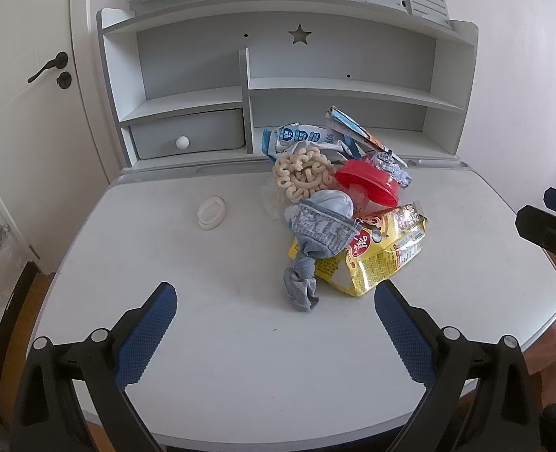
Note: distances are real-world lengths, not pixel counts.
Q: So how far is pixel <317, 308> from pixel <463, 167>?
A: 488mm
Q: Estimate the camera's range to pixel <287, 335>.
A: 199mm
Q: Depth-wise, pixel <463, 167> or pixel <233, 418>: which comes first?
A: Pixel <233, 418>
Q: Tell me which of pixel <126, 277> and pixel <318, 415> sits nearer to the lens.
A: Pixel <318, 415>
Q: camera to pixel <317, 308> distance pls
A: 218mm
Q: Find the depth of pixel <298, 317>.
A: 211mm
